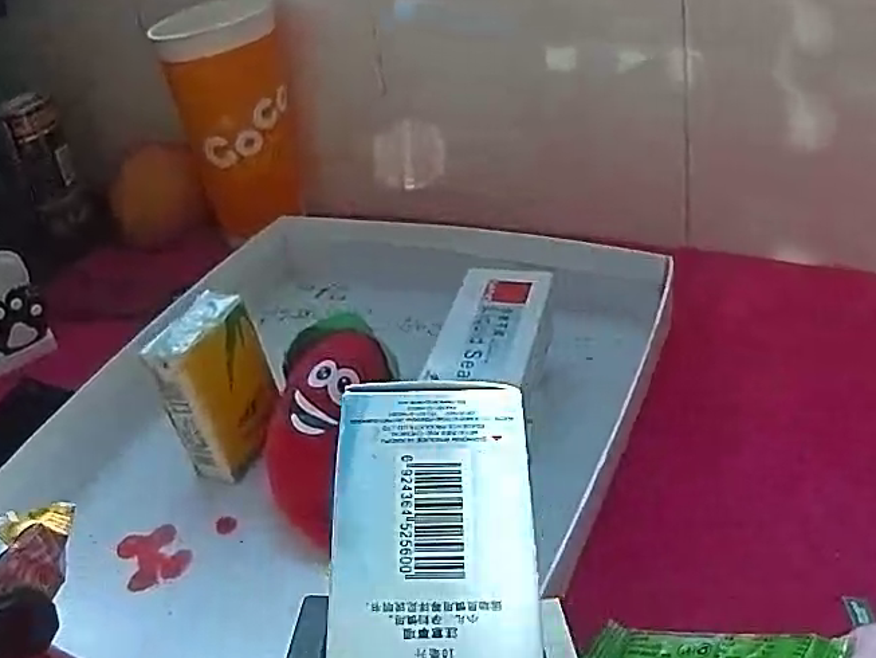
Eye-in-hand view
What's the range from the camera to the yellow juice carton seen at column 208, row 367 in inches? Digits only.
13.8
Can you estimate how long the yellow juice carton seen at column 208, row 367 is in inches? Digits only.
3.2
